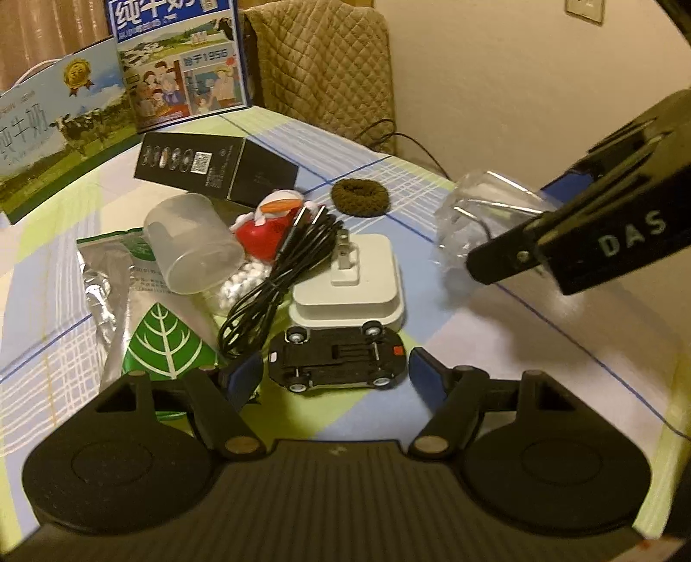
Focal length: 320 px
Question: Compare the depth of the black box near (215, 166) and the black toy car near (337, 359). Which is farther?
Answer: black box

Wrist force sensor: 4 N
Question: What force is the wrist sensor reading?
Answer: 4 N

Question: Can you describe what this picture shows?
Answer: A black gripper is in front of a pile of small items on a cloth-covered table, including an overturned toy car, a bundled cable, a white plastic device and a foil pouch, with milk cartons behind.

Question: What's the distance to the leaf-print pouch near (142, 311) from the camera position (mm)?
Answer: 145

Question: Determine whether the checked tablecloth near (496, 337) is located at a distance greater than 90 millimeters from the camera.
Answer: Yes

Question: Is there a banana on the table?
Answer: No, there is no banana on the table.

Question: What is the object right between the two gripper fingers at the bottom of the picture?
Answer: An upside-down toy car

